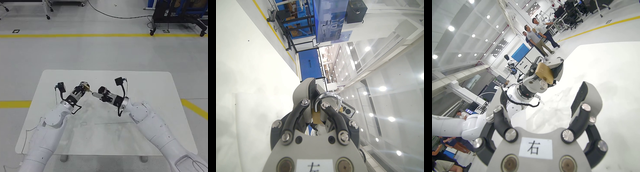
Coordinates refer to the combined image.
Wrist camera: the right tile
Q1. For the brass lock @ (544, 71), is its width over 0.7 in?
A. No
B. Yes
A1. B

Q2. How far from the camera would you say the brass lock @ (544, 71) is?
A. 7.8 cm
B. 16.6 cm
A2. B

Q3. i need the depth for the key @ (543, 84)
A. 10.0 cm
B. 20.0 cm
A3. B

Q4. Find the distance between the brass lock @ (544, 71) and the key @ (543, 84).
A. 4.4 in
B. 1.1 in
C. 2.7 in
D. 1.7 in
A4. D

